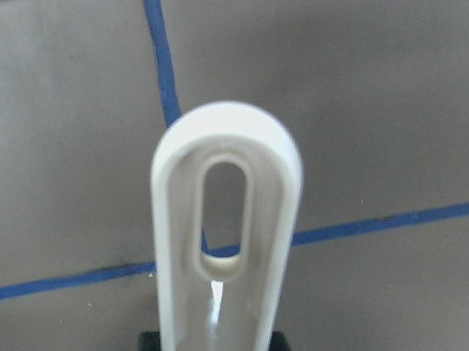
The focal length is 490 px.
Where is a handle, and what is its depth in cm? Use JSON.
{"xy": [217, 301], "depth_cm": 15.0}
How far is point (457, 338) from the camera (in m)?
0.362
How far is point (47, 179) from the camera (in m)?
0.324
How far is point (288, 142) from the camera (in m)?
0.111
